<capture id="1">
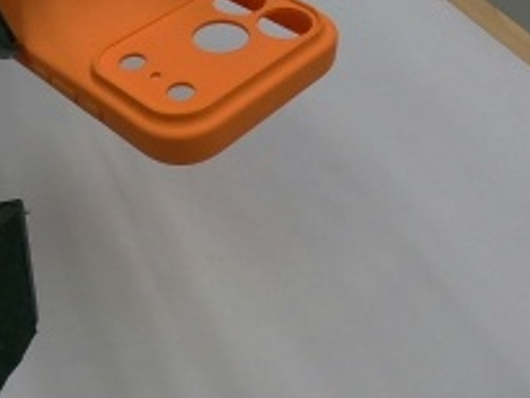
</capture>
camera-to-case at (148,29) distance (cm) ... 16.8
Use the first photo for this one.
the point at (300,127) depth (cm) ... 35.3
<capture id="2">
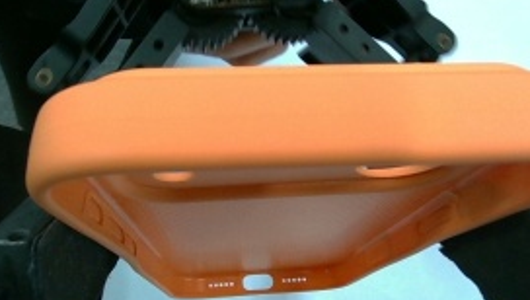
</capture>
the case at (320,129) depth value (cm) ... 4.5
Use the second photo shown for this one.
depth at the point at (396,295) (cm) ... 24.3
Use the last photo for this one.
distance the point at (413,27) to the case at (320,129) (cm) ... 12.6
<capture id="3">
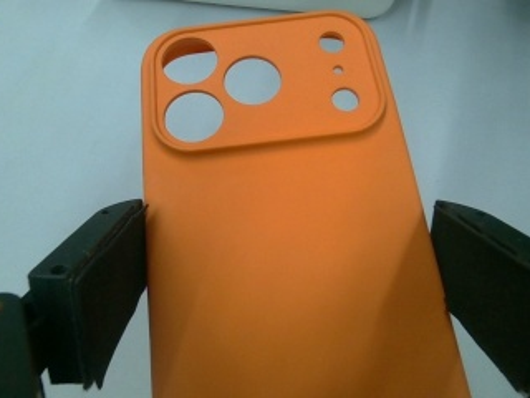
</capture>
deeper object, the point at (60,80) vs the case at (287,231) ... point at (60,80)
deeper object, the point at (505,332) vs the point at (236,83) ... point at (236,83)
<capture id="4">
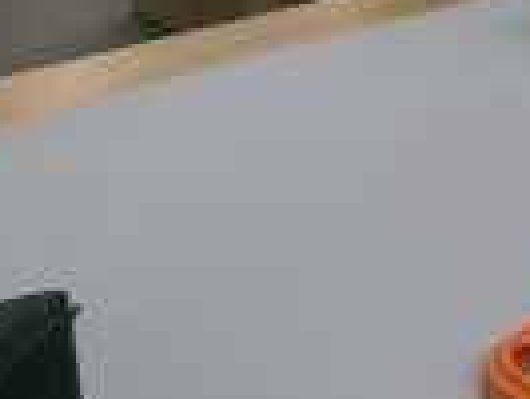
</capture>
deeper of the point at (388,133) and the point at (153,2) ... point at (153,2)
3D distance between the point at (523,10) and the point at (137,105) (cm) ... 27.1
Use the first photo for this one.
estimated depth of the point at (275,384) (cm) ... 23.2
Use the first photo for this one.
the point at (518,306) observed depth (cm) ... 28.9
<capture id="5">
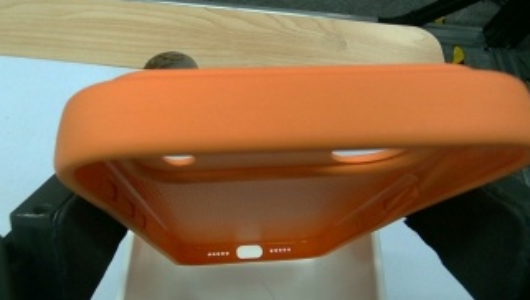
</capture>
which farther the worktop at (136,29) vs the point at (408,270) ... worktop at (136,29)
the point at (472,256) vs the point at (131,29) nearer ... point at (472,256)
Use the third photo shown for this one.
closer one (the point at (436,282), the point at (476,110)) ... point at (436,282)
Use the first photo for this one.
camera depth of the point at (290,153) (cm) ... 33.4
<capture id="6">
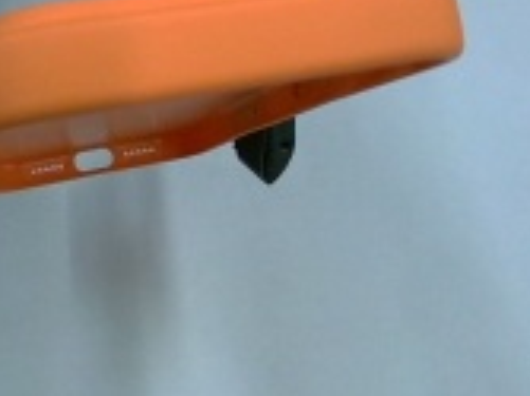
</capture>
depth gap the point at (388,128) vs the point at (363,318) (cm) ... 4.6
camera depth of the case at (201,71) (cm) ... 8.8
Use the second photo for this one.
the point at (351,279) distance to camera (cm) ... 15.9
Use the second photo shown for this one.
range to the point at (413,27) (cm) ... 15.4
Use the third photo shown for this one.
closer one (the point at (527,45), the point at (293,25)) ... point at (293,25)
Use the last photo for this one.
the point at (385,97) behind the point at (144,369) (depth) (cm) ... 8.7
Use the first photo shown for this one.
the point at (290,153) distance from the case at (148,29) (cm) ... 17.6
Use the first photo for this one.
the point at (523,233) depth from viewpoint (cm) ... 32.9
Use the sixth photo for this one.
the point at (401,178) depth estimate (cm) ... 30.7
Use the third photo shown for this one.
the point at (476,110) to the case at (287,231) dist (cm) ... 20.9
